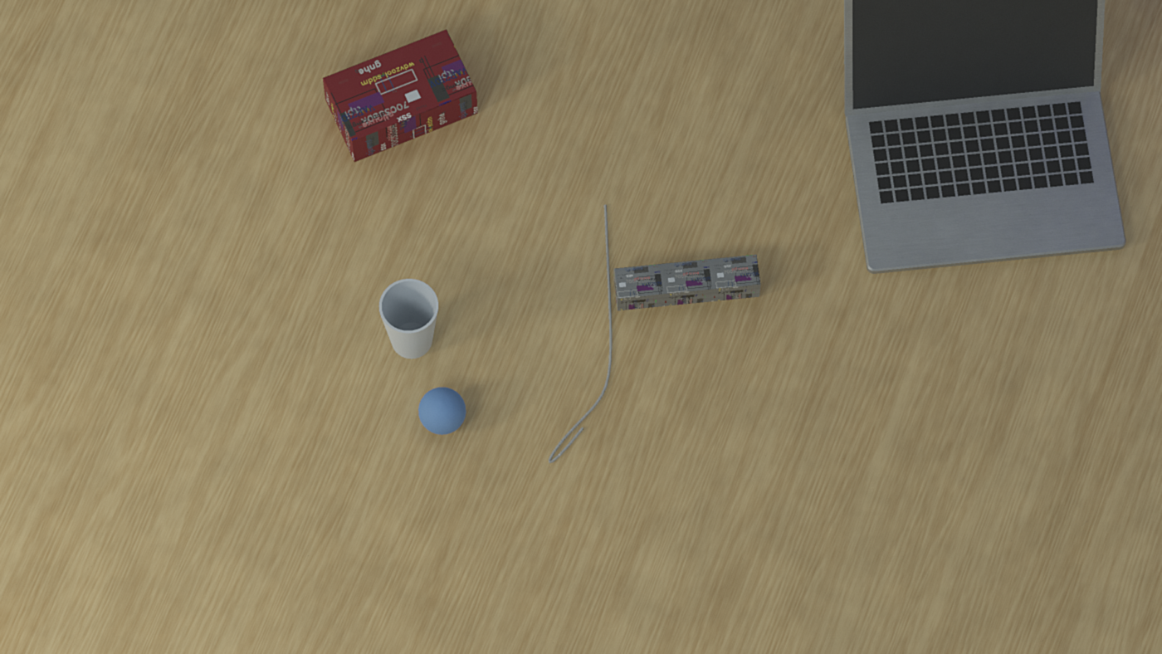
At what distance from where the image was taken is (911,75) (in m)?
5.240

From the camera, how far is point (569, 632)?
5025 mm

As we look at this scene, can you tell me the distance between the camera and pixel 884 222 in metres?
5.218

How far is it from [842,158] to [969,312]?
25.4cm

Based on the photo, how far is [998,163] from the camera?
5.249m

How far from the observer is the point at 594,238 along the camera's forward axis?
17.133 feet

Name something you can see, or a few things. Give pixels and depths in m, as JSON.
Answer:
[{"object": "laptop", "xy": [978, 131], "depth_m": 5.266}]

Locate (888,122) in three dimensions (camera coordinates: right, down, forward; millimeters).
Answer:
(378, -252, 5269)

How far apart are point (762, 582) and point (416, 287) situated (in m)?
0.540

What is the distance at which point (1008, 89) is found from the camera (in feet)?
17.290

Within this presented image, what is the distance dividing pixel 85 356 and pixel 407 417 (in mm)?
398

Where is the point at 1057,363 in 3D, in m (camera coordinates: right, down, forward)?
(0.574, 0.044, 5.158)

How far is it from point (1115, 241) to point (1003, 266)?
13.9 cm

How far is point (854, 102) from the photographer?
5.260 meters

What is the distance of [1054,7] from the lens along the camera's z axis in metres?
5.190
